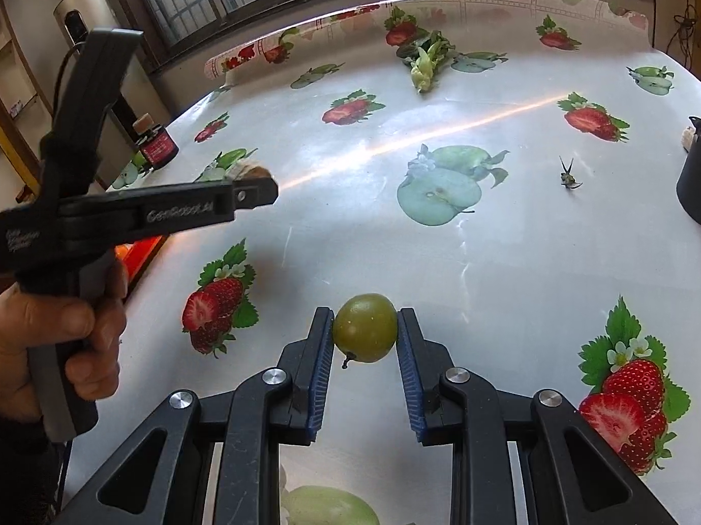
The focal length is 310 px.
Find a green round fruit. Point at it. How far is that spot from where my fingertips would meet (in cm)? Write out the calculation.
Where the fingertips would meet: pixel (365, 322), depth ≈ 12.9 cm
Green round fruit: pixel (366, 327), depth ≈ 11.1 cm
Forward = object depth - fingertip depth = 11.1 - 12.9 = -1.8 cm
Right of the fingertips ≈ 0.0 cm
Down from the fingertips ≈ -0.3 cm
Straight-line distance = √(forward² + right² + down²) = √((-1.8)² + 0.0² + (-0.3)²) = 1.8 cm
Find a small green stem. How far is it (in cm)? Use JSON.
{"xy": [569, 176], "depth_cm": 19.4}
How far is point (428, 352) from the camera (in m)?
0.091
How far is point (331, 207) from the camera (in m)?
0.240
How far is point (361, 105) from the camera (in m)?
0.345
